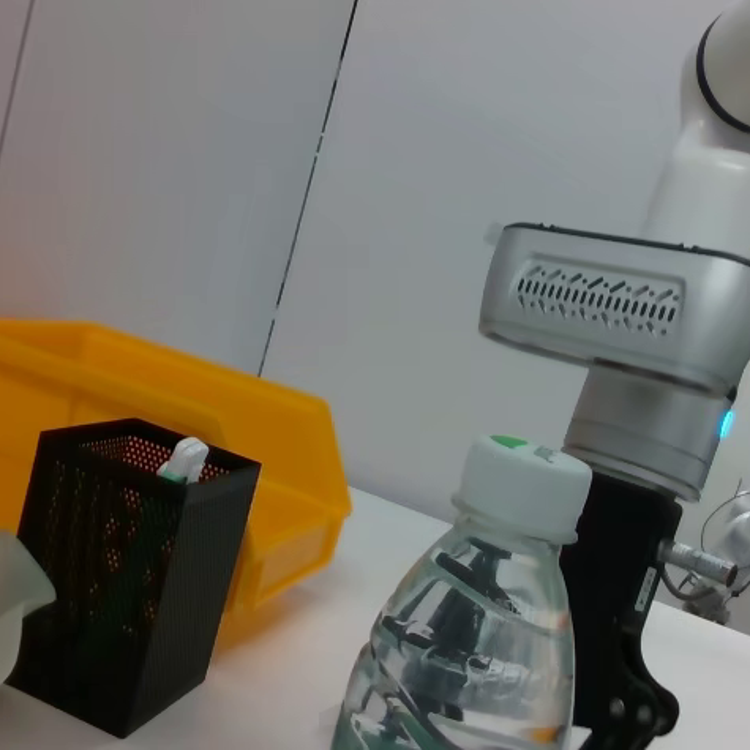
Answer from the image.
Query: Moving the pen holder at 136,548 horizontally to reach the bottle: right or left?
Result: right
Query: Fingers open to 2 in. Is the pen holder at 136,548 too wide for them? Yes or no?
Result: Yes
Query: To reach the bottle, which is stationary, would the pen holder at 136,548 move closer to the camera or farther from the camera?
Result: closer
